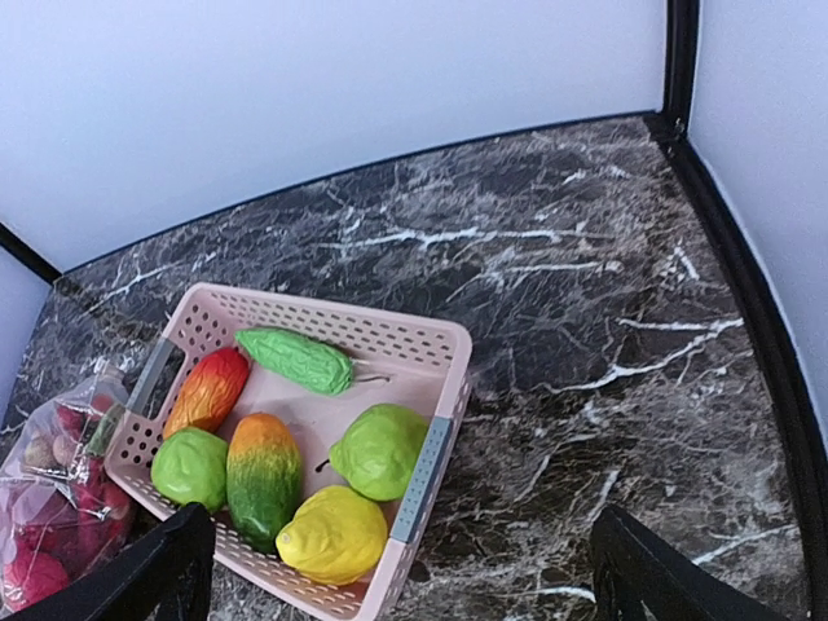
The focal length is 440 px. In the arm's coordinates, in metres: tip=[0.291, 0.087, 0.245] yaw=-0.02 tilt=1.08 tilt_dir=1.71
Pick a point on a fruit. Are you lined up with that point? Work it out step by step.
Fruit: pixel (334, 537)
Going straight down, the gripper lands at: (501, 564)
Error right in the picture ≈ -0.099 m
Error up in the picture ≈ 0.019 m
Picture right, in the arm's axes = (cos(yaw), sin(yaw)) = (cos(-0.02), sin(-0.02)) = (1.000, -0.020)
Picture up, in the arm's axes = (-sin(yaw), cos(yaw)) = (0.020, 1.000)
Move = error right · picture right + error up · picture up = -0.099 · (1.000, -0.020) + 0.019 · (0.020, 1.000) = (-0.099, 0.021) m
Goal = tip + move = (0.291, 0.087) + (-0.099, 0.021) = (0.192, 0.108) m
Distance to move = √((-0.099)² + 0.021²) = 0.101 m
Lined up (within 0.02 m)? 0.101 ≥ 0.02, so no
